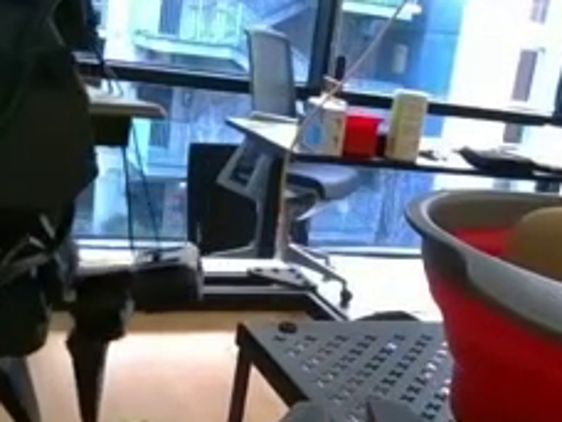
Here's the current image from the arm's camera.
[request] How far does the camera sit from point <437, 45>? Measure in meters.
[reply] 3.803
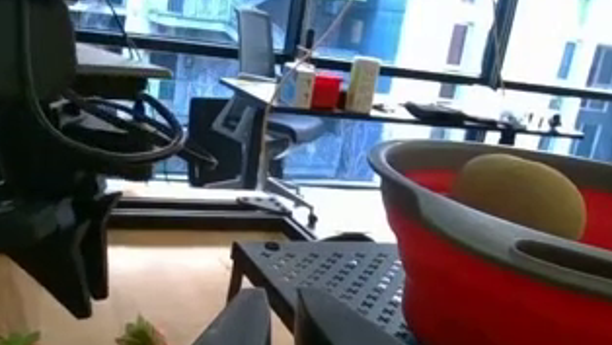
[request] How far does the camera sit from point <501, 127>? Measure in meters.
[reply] 3.078
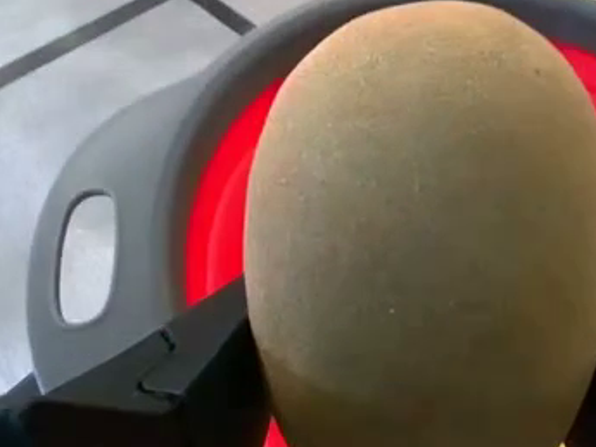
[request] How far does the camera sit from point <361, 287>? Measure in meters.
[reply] 0.061
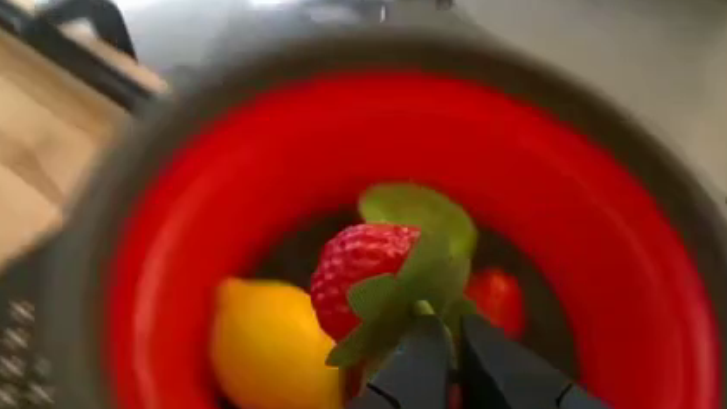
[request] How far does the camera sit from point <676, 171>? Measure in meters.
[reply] 0.183
